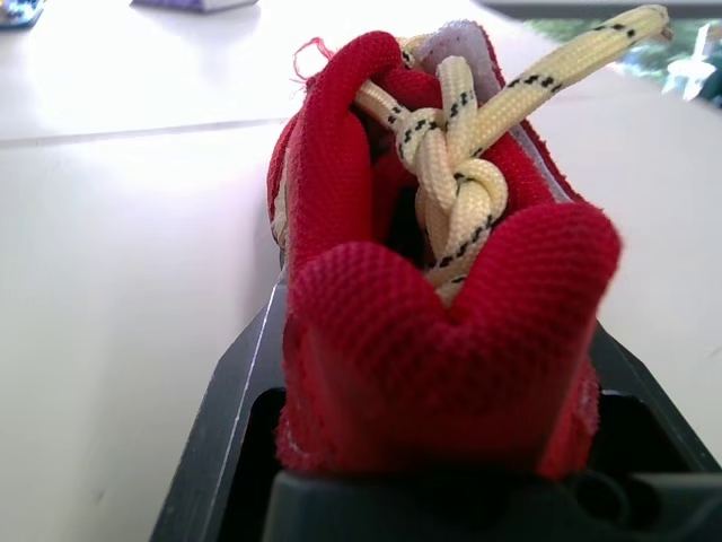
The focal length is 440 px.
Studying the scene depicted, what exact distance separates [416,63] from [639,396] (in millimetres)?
65

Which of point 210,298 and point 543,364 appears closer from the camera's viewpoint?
point 543,364

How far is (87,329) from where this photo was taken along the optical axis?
0.113 meters

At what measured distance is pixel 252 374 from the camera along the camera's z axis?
6.5 centimetres

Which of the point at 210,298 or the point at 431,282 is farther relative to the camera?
the point at 210,298

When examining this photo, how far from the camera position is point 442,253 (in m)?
0.062

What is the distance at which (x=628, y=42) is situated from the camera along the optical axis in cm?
6.6

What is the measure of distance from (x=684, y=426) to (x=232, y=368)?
65 mm

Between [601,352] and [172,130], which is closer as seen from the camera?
[601,352]

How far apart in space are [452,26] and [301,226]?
0.048m

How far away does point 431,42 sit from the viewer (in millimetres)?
80

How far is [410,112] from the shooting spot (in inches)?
2.79

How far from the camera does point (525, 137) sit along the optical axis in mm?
68

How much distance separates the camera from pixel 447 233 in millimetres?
63

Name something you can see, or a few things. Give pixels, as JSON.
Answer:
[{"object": "red shoe", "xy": [452, 326]}]

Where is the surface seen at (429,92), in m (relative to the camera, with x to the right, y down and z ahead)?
(0.011, -0.030, 0.073)

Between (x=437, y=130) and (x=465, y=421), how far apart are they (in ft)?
0.138

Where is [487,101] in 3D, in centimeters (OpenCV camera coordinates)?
(1.9, -2.6, 6.7)
